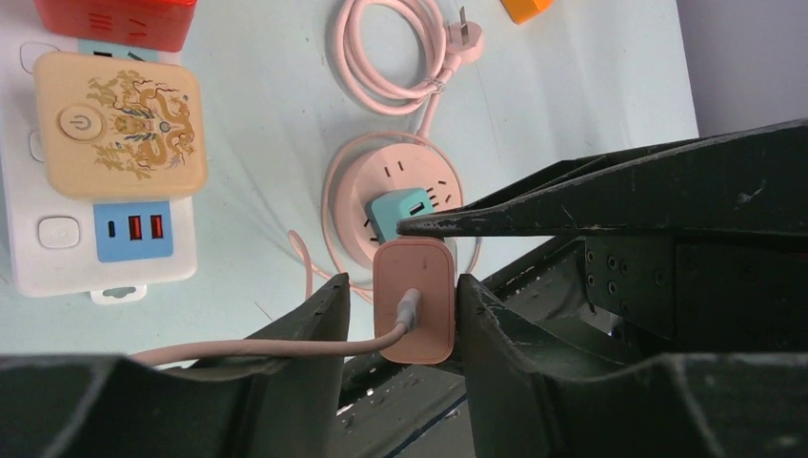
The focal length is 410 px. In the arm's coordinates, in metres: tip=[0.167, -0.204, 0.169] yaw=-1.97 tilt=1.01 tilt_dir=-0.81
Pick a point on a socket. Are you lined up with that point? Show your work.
Socket: at (402, 166)
Going straight down, the gripper lands at: (402, 281)
Gap right in the picture ~ 0.083 m
Gap up in the picture ~ 0.070 m
Picture right, in the arm's axes = (cos(yaw), sin(yaw)) = (cos(-1.97), sin(-1.97)) = (-0.389, -0.921)
Picture up, in the arm's axes = (-sin(yaw), cos(yaw)) = (0.921, -0.389)
Move = gap right * picture right + gap up * picture up = 0.083 * (-0.389, -0.921) + 0.070 * (0.921, -0.389) = (0.032, -0.104) m
Goal = tip + move = (0.167, -0.204) + (0.032, -0.104) = (0.199, -0.308) m
Distance to move = sqrt(0.032**2 + (-0.104)**2) = 0.109 m
Lined up (within 0.02 m)? 0.109 >= 0.02, so no
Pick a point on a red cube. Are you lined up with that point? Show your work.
Red cube: at (132, 23)
Going straight down, the gripper lands at: (402, 281)
Gap right in the picture ~ -0.086 m
Gap up in the picture ~ 0.117 m
Picture right, in the arm's axes = (cos(yaw), sin(yaw)) = (cos(-1.97), sin(-1.97)) = (-0.389, -0.921)
Picture up, in the arm's axes = (-sin(yaw), cos(yaw)) = (0.921, -0.389)
Move = gap right * picture right + gap up * picture up = -0.086 * (-0.389, -0.921) + 0.117 * (0.921, -0.389) = (0.141, 0.034) m
Goal = tip + move = (0.167, -0.204) + (0.141, 0.034) = (0.308, -0.170) m
Distance to move = sqrt(0.141**2 + 0.034**2) = 0.145 m
Lined up (within 0.02 m)? 0.145 >= 0.02, so no
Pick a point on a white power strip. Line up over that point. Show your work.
White power strip: at (51, 221)
Going straight down, the gripper lands at: (402, 281)
Gap right in the picture ~ -0.119 m
Gap up in the picture ~ 0.025 m
Picture right, in the arm's axes = (cos(yaw), sin(yaw)) = (cos(-1.97), sin(-1.97)) = (-0.389, -0.921)
Picture up, in the arm's axes = (-sin(yaw), cos(yaw)) = (0.921, -0.389)
Move = gap right * picture right + gap up * picture up = -0.119 * (-0.389, -0.921) + 0.025 * (0.921, -0.389) = (0.069, 0.100) m
Goal = tip + move = (0.167, -0.204) + (0.069, 0.100) = (0.236, -0.104) m
Distance to move = sqrt(0.069**2 + 0.100**2) = 0.121 m
Lined up before moving (within 0.02 m)? 0.121 >= 0.02, so no
